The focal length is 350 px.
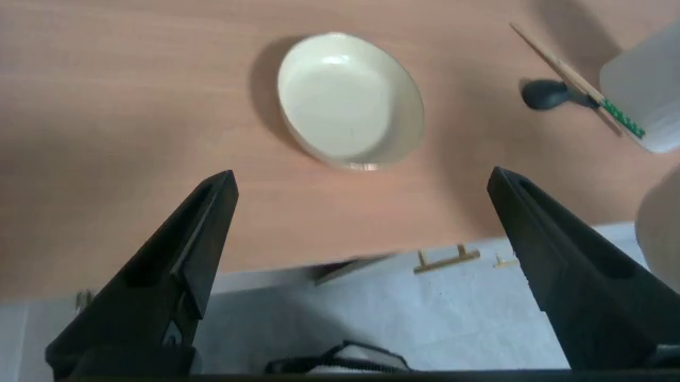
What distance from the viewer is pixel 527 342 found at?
1317mm

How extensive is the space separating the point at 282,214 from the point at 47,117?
181 millimetres

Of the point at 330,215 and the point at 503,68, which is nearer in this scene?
the point at 330,215

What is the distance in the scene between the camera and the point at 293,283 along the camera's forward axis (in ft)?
3.112

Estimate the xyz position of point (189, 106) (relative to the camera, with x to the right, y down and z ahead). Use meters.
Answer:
(-0.123, -0.073, 0.284)

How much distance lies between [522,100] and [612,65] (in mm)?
192

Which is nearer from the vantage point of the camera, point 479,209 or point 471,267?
point 479,209

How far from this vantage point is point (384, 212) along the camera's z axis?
31.4cm

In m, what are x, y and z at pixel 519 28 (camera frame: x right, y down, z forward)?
(0.247, -0.230, 0.472)

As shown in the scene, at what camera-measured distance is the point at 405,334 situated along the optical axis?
113.6cm

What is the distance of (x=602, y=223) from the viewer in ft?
1.375

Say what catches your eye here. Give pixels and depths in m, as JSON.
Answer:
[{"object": "black spoon", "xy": [554, 94], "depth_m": 0.418}, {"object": "small cream plate", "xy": [349, 100], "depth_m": 0.336}, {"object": "white ribbed container", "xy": [646, 90], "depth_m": 0.451}]

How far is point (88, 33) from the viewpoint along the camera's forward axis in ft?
0.900

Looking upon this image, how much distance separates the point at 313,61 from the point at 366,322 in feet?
3.082

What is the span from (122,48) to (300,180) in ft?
0.589

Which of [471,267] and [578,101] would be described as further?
[471,267]

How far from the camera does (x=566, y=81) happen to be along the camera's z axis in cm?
47.4

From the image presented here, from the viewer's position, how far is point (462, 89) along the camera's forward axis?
400 mm
